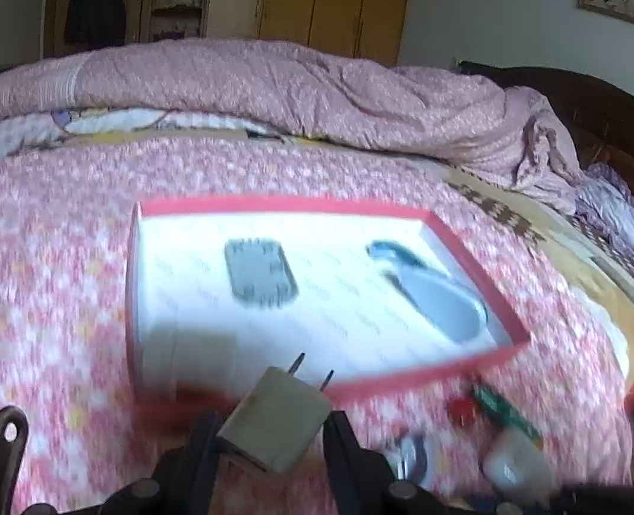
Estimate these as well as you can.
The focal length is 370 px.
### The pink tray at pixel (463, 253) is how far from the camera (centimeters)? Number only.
32.7

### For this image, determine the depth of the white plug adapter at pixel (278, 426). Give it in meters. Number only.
0.096

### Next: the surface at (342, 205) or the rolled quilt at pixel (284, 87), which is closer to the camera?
surface at (342, 205)

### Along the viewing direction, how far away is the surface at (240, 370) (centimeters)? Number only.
19.8

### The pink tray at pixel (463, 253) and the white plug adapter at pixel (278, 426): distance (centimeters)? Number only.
28.1

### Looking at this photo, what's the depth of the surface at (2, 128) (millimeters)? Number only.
557

